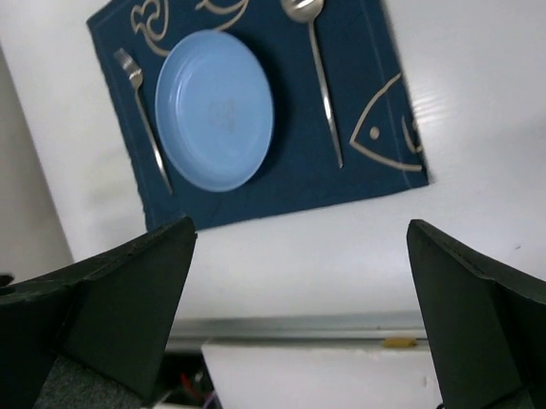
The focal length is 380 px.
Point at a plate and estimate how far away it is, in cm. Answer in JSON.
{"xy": [214, 109], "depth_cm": 49.9}
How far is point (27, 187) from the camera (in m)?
0.790
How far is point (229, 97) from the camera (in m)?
0.482
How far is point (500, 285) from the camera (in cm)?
8.0
